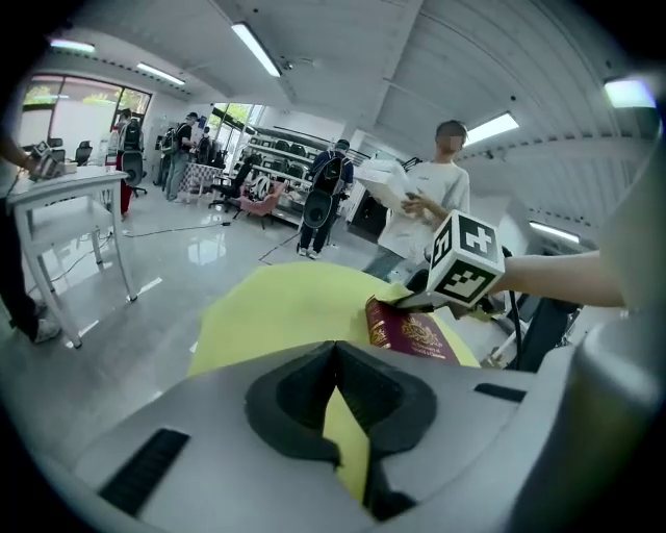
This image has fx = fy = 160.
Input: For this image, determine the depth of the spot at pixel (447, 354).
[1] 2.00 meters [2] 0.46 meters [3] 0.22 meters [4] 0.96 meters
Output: 3
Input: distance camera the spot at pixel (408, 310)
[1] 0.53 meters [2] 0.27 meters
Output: 2
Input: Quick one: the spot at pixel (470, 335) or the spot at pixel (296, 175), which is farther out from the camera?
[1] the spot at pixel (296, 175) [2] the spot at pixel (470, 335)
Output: 1
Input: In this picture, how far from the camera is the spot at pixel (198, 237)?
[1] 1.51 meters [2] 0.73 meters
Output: 1
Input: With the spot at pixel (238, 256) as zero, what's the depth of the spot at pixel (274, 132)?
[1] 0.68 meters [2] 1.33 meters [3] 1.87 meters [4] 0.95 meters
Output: 4
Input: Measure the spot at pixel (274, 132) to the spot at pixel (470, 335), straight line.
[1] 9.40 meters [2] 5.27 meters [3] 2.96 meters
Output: 2
